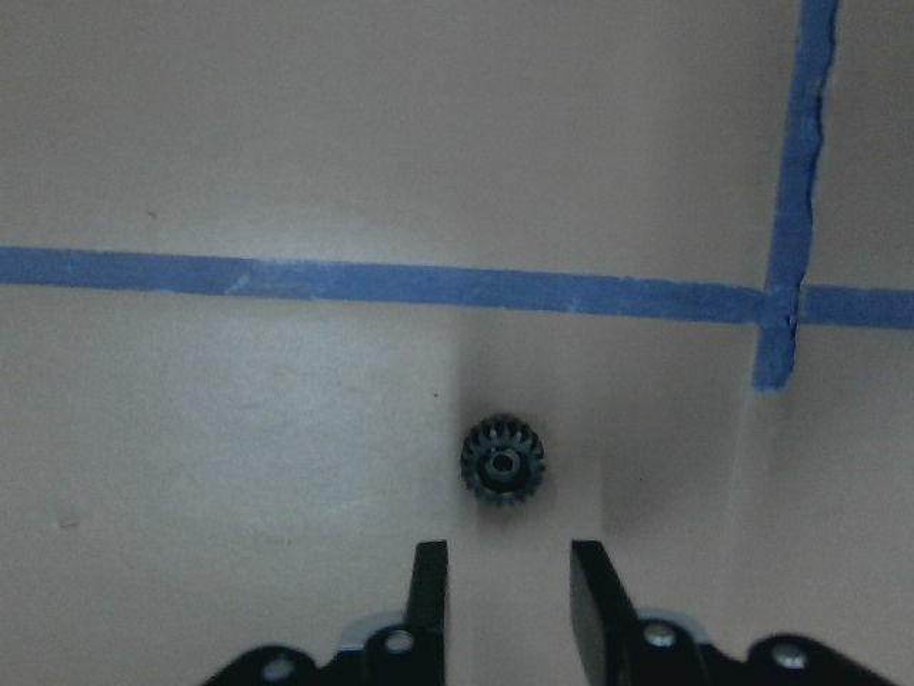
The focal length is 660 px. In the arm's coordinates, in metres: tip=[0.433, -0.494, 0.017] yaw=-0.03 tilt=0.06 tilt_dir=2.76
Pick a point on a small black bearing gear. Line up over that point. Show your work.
Small black bearing gear: pixel (500, 458)
Spot straight below the gripper: (507, 542)
Offset right in the image: about -0.001 m
Offset up in the image: about 0.026 m
Image right, in the arm's axes = (cos(yaw), sin(yaw)) = (cos(-0.03), sin(-0.03)) = (1.000, -0.030)
Image up, in the arm's axes = (-sin(yaw), cos(yaw)) = (0.030, 1.000)
Move = offset right * image right + offset up * image up = -0.001 * (1.000, -0.030) + 0.026 * (0.030, 1.000) = (0.000, 0.026) m
Target = tip + move = (0.433, -0.494) + (0.000, 0.026) = (0.433, -0.468) m
Distance to move = sqrt(0.000^2 + 0.026^2) = 0.026 m
Lined up already (within 0.02 m)? 0.026 >= 0.02, so no
